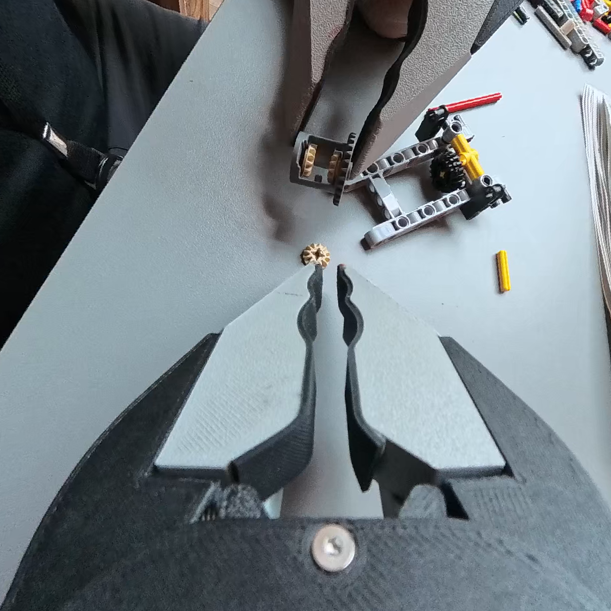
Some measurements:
more distant of the spot at x=593, y=218 / the spot at x=80, y=270: the spot at x=593, y=218
sensor-to-spot at x=377, y=57 distance: 21.3 centimetres
lens-to-spot at x=486, y=71 distance: 23.2 centimetres
the spot at x=486, y=71–the spot at x=80, y=270 distance: 27.0 centimetres
the spot at x=7, y=246 distance from lens: 18.7 centimetres
the spot at x=493, y=366 camera range: 17.1 centimetres
